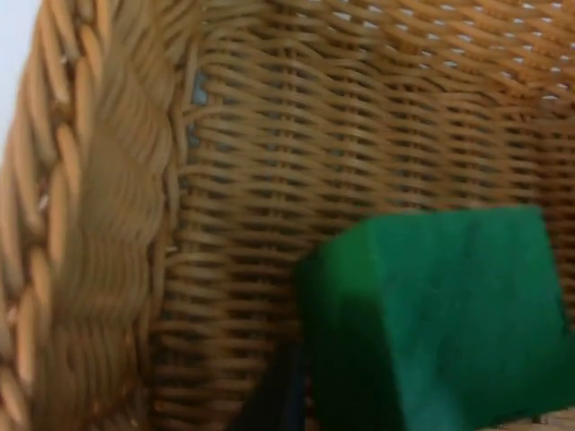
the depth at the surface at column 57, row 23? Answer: 0.110 m.
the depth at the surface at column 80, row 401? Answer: 0.112 m.
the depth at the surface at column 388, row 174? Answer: 0.188 m.
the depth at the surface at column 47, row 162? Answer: 0.103 m.
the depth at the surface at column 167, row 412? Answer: 0.145 m.
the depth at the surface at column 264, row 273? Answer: 0.165 m.
